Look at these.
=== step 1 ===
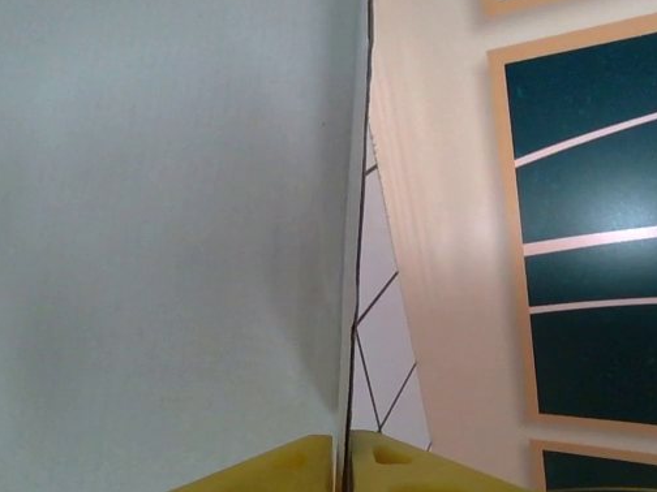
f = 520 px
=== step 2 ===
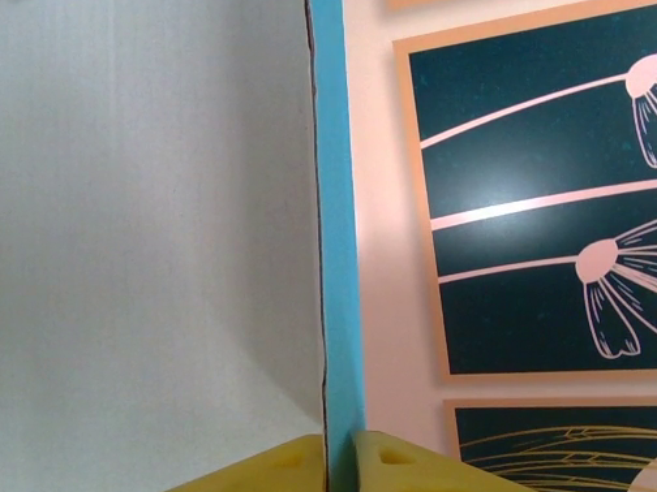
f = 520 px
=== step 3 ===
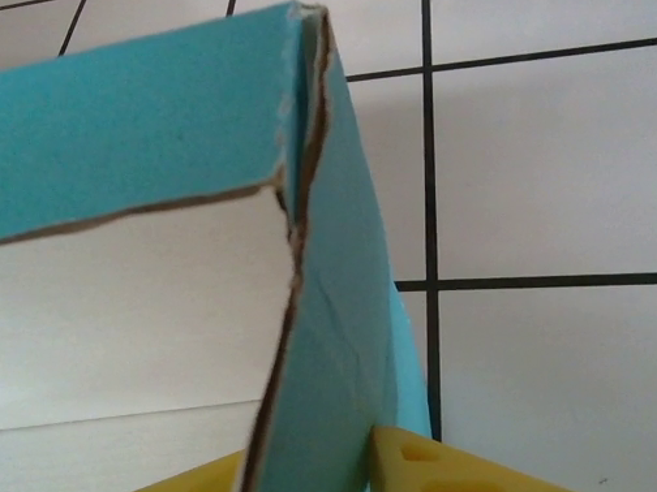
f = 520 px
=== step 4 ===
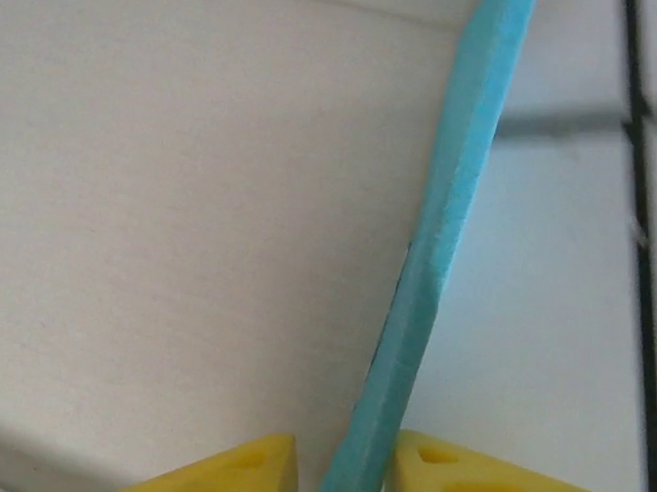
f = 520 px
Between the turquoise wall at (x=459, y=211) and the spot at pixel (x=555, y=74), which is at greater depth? spot at pixel (x=555, y=74)
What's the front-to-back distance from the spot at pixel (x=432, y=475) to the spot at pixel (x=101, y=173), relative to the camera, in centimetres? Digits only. 5.1
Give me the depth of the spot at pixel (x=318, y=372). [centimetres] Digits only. 11.0
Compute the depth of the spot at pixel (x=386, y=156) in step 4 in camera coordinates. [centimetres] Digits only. 11.0
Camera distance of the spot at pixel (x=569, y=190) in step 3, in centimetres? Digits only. 17.8
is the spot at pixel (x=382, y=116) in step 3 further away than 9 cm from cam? Yep
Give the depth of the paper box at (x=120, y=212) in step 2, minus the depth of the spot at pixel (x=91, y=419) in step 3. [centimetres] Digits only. -4.1
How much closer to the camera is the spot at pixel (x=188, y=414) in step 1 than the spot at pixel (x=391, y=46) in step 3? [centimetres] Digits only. 10.9
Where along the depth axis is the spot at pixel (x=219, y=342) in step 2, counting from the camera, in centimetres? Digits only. 12.8
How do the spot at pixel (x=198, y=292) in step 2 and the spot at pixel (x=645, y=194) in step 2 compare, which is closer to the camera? spot at pixel (x=198, y=292) in step 2
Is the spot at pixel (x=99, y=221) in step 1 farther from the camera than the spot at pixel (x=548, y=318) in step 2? Nope
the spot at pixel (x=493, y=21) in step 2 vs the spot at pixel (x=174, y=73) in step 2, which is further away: spot at pixel (x=493, y=21) in step 2
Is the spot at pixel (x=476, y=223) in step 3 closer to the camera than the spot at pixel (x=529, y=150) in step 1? Yep
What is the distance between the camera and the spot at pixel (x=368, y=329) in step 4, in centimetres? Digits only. 10.8
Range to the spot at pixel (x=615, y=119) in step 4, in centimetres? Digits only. 10.3
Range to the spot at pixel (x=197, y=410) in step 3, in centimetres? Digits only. 17.0
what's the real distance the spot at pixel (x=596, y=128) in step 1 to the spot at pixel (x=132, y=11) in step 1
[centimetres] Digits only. 32.9
